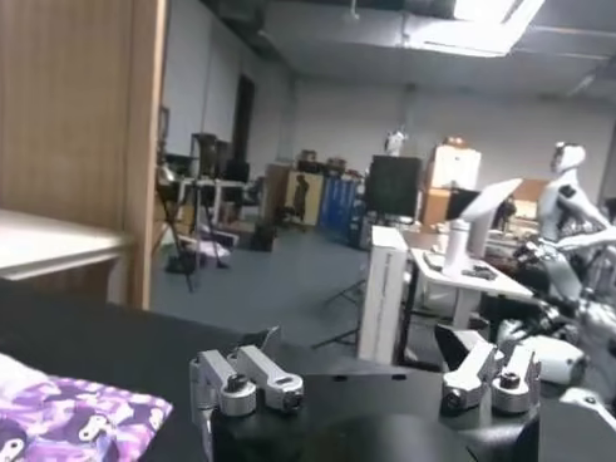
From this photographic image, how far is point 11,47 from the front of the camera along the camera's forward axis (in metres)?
1.632

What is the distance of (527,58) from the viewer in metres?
6.153

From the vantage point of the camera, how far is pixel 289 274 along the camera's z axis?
445.4cm

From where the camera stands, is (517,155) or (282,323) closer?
(282,323)

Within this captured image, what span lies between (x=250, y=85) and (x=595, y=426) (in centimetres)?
791.7

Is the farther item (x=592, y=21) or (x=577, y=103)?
(x=577, y=103)

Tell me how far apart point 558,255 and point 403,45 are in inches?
183.39

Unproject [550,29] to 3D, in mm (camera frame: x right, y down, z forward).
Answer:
(3294, -2737, 5364)

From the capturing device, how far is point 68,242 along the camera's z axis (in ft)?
3.984

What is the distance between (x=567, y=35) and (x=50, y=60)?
622.2 centimetres

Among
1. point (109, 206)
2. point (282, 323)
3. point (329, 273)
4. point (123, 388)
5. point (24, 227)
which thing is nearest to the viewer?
point (123, 388)

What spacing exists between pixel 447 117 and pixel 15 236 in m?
7.382

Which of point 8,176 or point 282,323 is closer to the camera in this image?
point 8,176

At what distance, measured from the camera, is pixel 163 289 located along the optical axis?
136.05 inches

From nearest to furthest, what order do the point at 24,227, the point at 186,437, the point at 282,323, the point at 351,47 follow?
the point at 186,437 → the point at 24,227 → the point at 282,323 → the point at 351,47

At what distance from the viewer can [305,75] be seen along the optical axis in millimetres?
7641

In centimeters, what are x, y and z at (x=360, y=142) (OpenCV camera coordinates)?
(99.5, -164.2, 765.8)

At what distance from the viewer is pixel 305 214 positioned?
26.054 feet

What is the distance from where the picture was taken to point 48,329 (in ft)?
2.068

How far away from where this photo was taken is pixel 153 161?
1246 mm

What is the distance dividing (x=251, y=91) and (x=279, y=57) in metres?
0.788

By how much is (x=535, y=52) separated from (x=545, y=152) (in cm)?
208.6

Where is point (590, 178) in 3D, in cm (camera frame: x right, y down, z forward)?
(522.1, -96.4, 720.8)
